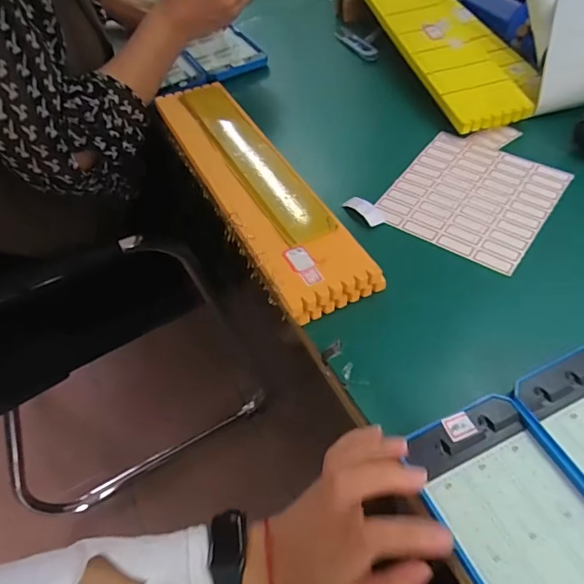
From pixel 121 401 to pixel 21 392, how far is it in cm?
48.3

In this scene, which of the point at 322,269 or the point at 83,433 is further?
the point at 83,433

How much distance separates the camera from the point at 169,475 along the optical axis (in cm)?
107.2

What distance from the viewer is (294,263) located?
0.39 m

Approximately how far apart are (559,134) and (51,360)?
0.74 metres

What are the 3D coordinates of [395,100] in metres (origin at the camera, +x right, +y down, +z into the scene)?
(0.138, -0.255, 0.647)

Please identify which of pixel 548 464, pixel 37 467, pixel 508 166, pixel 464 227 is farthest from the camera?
pixel 37 467

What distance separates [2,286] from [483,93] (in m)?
0.60

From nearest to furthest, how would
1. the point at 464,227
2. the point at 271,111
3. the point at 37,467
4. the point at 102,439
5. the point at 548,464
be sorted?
the point at 548,464 < the point at 464,227 < the point at 271,111 < the point at 37,467 < the point at 102,439

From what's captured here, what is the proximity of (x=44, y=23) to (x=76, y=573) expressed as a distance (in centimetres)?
49.3

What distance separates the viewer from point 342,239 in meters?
0.40

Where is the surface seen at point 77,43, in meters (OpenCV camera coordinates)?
(-0.244, -0.282, 0.550)

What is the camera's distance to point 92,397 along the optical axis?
1.19 metres

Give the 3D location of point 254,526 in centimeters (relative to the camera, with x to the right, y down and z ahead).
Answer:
(-2.6, 16.5, 34.2)

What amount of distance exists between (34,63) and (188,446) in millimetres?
846

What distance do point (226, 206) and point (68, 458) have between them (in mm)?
958

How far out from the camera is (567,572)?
0.866 feet

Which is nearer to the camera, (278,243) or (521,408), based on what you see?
(521,408)

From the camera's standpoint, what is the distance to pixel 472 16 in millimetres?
617

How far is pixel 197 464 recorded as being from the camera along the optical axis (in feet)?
3.55

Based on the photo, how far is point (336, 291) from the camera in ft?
1.22

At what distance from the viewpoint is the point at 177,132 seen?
51.9 centimetres

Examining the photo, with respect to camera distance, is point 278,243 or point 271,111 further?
point 271,111
